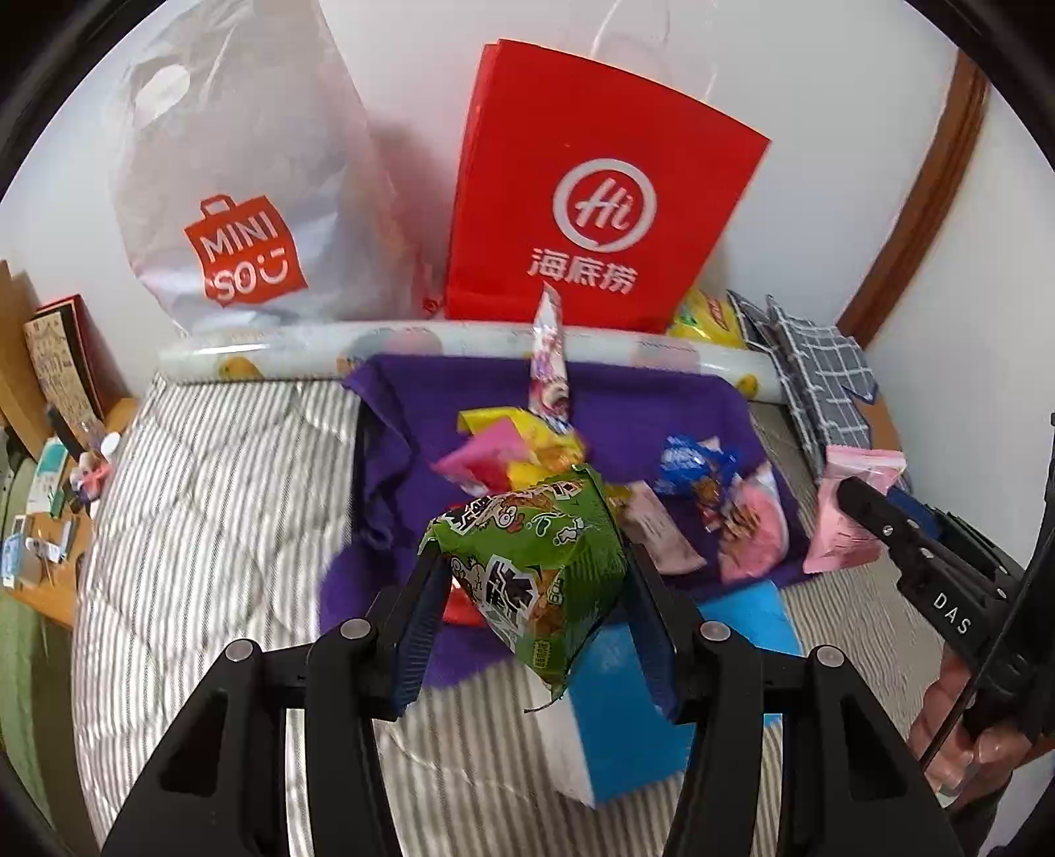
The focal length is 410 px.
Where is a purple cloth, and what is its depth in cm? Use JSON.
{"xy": [624, 412], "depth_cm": 34.8}
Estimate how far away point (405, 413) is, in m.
0.290
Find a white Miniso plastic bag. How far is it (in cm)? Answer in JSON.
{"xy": [254, 198], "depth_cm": 17.9}
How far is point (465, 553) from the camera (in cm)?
10.9
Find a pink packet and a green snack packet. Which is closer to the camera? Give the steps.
Pink packet: pixel (841, 542), depth: about 16.6 cm
Green snack packet: pixel (540, 560), depth: about 9.6 cm
Depths: 9.6 < 16.6
Closer: green snack packet
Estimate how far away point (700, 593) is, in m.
0.217
